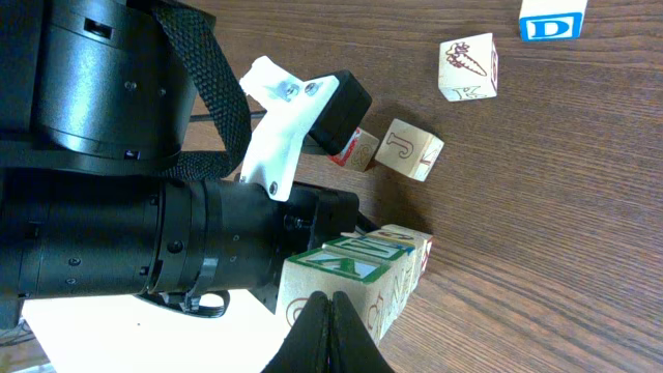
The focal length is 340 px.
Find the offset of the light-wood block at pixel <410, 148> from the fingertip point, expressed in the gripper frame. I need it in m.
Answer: 0.052 m to the right / 0.003 m up / 0.134 m forward
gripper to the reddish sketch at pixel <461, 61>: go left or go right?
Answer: right
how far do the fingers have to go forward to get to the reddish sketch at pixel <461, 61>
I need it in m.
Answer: 0.145 m
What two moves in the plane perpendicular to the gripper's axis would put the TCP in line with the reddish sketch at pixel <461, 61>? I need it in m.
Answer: 0.080 m to the right / 0.055 m up
